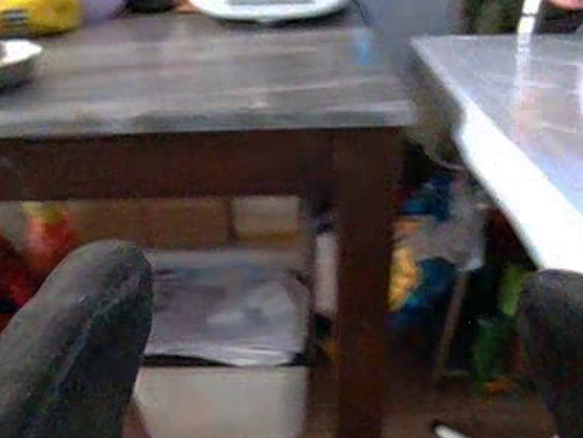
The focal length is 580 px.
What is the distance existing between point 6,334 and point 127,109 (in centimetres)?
46.9

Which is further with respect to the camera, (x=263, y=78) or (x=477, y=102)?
(x=263, y=78)

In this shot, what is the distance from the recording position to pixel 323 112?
1.641ft

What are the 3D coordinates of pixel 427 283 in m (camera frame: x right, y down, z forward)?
(0.212, 0.100, 0.888)

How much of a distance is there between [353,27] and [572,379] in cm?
79.3

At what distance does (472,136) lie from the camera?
1.632 ft

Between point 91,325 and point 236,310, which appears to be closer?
point 91,325

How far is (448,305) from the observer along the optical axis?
1.069 meters

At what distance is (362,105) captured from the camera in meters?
0.505

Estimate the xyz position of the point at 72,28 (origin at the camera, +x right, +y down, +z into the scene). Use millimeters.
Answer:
(-329, -286, 878)

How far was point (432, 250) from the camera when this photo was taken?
87.4cm

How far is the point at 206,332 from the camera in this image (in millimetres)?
934

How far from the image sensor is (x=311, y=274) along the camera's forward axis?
104.5cm

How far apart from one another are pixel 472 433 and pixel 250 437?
409 millimetres

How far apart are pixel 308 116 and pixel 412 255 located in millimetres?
436

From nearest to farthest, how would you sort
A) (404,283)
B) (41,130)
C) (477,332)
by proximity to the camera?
(41,130)
(404,283)
(477,332)

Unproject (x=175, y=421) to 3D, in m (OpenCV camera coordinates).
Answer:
(-0.208, 0.365, 1.020)

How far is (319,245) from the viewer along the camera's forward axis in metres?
1.033

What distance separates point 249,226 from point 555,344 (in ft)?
3.445

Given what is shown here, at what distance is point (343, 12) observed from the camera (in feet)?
3.057

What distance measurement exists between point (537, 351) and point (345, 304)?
0.526 m

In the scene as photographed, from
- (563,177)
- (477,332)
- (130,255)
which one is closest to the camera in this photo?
(130,255)
